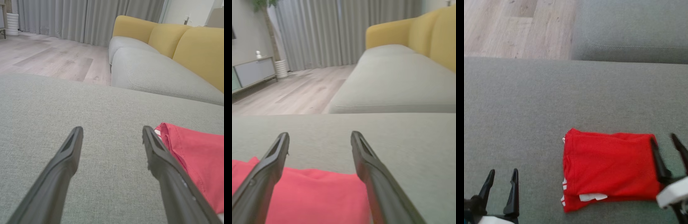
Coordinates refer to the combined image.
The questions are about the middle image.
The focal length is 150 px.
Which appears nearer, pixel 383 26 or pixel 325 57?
pixel 383 26

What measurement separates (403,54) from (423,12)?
2.180 meters

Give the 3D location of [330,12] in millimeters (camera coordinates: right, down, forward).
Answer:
(-286, -2080, 3337)

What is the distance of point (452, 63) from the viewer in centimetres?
94.5

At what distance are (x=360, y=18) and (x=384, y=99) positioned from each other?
328.5 centimetres

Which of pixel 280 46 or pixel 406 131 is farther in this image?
pixel 280 46

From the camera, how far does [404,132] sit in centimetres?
31.4

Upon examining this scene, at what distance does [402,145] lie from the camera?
0.909 ft

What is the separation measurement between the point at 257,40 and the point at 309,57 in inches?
50.56

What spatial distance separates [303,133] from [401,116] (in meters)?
0.239

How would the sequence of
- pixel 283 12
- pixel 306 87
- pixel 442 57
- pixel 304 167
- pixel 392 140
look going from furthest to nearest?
pixel 283 12, pixel 306 87, pixel 442 57, pixel 392 140, pixel 304 167

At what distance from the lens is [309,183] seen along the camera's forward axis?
172 millimetres

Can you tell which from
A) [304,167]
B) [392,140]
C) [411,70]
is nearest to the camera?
[304,167]

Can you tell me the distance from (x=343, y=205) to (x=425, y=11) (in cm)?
343.2

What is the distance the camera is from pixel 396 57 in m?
1.248

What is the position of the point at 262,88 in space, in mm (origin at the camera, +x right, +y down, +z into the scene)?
(-1464, -428, 2608)

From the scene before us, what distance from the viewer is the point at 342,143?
0.294 metres

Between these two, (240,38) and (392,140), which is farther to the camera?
(240,38)

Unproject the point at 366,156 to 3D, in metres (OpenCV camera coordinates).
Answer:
(0.012, 0.024, 0.086)

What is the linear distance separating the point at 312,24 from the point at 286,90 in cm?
204.7

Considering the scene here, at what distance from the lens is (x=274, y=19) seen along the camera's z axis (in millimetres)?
3461

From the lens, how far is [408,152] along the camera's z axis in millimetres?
260

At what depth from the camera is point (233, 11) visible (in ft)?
7.586
